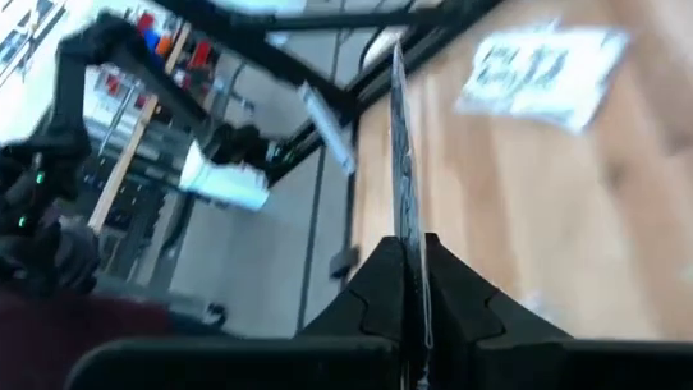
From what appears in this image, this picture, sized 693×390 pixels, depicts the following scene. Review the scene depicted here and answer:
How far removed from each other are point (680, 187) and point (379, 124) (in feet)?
1.343

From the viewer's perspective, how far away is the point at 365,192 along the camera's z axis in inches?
22.71

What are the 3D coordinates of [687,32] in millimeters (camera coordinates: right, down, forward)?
(258, -123, 293)

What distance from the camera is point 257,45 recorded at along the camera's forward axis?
1.885 ft

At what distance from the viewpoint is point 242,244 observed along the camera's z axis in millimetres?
3162

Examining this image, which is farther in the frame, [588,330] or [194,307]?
[194,307]

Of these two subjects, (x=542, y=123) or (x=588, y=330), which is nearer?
(x=588, y=330)

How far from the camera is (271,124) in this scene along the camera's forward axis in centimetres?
365.0

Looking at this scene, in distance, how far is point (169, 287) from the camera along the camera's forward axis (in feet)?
10.650

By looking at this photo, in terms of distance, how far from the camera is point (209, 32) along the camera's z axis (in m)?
0.550

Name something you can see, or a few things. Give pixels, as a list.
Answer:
- sachet (400, 235)

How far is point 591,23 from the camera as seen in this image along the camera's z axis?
14.49 inches

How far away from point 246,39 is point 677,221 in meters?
0.523

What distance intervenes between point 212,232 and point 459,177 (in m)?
3.326

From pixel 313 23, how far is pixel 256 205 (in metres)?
2.667

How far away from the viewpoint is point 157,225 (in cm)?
330.8

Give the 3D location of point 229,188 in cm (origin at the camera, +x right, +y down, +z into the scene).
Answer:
(-82.3, -4.7, 297.9)

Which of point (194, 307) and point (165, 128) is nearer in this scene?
point (194, 307)
